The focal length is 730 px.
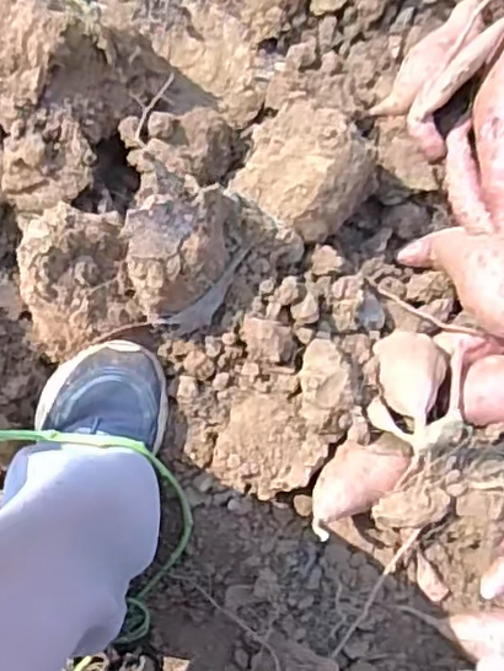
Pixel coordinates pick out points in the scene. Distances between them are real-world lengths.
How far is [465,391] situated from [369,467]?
0.379ft

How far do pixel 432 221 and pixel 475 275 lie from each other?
3.90 inches

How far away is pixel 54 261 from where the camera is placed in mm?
523

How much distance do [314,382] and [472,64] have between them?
0.33m

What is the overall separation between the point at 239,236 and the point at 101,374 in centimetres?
14.8

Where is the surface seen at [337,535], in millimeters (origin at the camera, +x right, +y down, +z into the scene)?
(73, 179, 639)

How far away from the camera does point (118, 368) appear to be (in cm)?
55.1

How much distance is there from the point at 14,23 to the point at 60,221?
0.17 m

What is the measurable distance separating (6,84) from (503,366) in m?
0.47

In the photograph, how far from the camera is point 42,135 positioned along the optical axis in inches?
23.49

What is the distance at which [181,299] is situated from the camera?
538 millimetres

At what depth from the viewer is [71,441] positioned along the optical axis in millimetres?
540

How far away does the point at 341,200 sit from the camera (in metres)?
0.62

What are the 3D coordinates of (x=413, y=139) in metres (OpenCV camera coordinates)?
(0.139, -0.169, 0.714)

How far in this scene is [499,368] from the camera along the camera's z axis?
65.8 cm

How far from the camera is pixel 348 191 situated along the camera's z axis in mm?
615

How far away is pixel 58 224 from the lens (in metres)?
0.54

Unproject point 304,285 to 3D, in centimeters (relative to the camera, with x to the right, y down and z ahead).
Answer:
(3.8, -3.5, 60.1)
